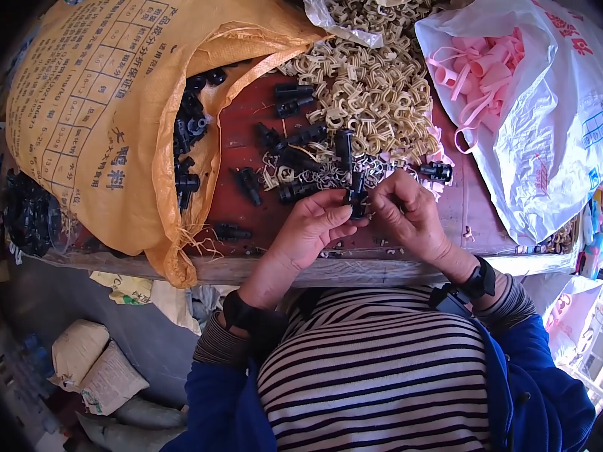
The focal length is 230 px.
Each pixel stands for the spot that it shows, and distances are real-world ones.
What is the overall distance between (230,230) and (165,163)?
130mm

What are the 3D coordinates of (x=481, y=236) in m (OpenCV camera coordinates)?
(0.302, 0.016, 0.306)

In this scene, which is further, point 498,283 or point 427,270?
point 427,270

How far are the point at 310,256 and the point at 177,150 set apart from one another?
23.7 centimetres

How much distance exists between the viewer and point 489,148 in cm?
27.0

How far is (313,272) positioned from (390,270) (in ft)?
0.36

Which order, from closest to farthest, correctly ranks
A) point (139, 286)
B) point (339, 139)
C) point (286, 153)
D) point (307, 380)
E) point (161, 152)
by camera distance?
point (307, 380), point (161, 152), point (339, 139), point (286, 153), point (139, 286)

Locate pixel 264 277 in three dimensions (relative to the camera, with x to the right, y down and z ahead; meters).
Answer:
(-0.045, 0.061, 0.272)

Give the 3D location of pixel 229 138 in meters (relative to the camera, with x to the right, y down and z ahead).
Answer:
(-0.108, -0.130, 0.316)

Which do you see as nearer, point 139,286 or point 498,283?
point 498,283

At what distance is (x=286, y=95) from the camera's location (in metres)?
0.28

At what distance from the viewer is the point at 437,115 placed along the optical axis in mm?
292

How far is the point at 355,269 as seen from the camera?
1.016 ft

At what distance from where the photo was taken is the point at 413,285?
12.52 inches

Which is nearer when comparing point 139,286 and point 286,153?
point 286,153

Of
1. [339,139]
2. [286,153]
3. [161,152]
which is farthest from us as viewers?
[286,153]

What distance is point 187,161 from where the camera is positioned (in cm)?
30.1

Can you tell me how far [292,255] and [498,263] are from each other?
1.090ft

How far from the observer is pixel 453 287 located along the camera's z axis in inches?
9.72

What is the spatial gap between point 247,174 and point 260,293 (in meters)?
0.16

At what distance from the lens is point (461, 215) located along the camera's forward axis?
306 millimetres

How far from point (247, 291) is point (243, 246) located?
0.07 metres

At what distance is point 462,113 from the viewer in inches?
10.65
